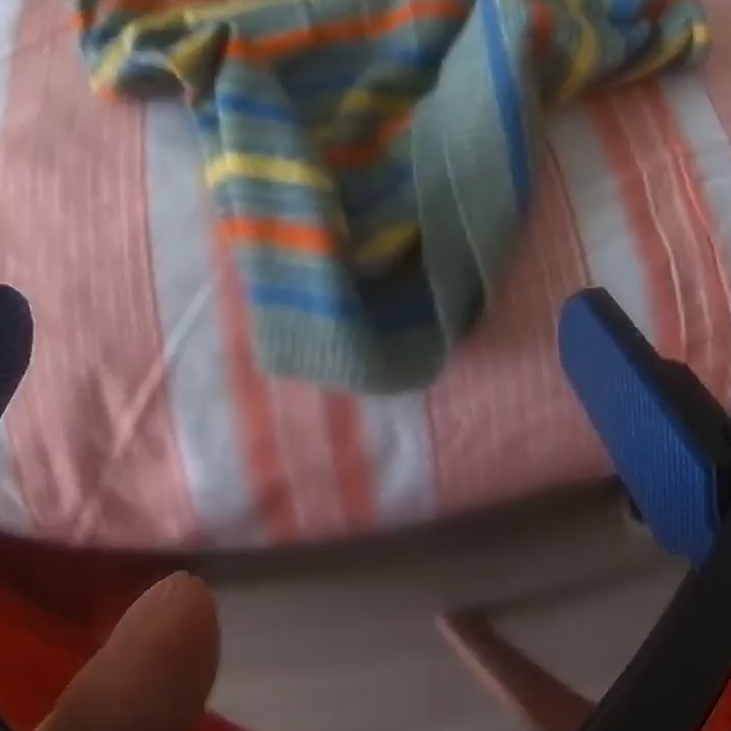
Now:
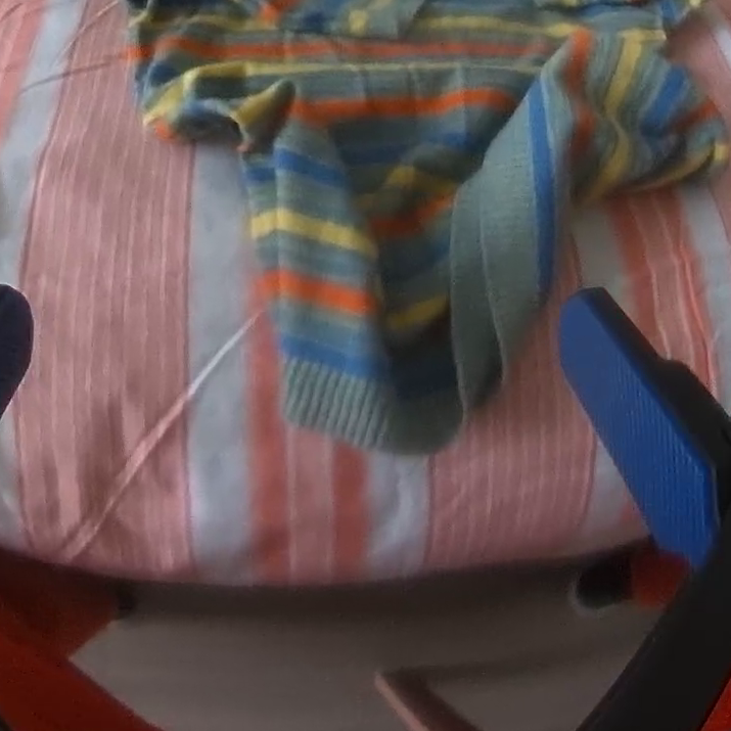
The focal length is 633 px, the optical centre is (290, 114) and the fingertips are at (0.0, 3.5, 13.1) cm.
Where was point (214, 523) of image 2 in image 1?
[212, 486]
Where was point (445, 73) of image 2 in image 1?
out of view
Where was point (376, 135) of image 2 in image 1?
[325, 63]
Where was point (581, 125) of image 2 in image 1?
[539, 22]
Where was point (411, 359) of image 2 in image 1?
[387, 292]
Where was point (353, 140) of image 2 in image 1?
[301, 72]
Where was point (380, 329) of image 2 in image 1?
[349, 265]
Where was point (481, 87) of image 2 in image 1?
out of view
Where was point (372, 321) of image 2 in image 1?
[339, 257]
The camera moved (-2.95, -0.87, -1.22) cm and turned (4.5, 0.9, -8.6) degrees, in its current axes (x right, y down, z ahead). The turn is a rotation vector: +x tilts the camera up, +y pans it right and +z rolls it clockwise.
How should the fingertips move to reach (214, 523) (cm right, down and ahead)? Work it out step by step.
In image 1: (212, 486)
Lens distortion: too large to triangulate
Estimated depth ≈ 23.8 cm
Right of the camera ≈ -3.4 cm
Down from the camera ≈ 18.2 cm
Offset = (right, down, depth) - fingertips = (-3.4, 18.2, 23.8) - (0.0, 3.5, 13.1) = (-3.4, 14.7, 10.7) cm
Would closing now pinch that exact spot? no
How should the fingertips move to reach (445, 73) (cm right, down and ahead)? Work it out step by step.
In image 1: out of view, so can't triangulate
Estimated depth ≈ 33.4 cm
Right of the camera ≈ 8.3 cm
Down from the camera ≈ -2.3 cm
Offset = (right, down, depth) - fingertips = (8.3, -2.3, 33.4) - (0.0, 3.5, 13.1) = (8.3, -5.8, 20.3) cm
Would closing now pinch that exact spot? no
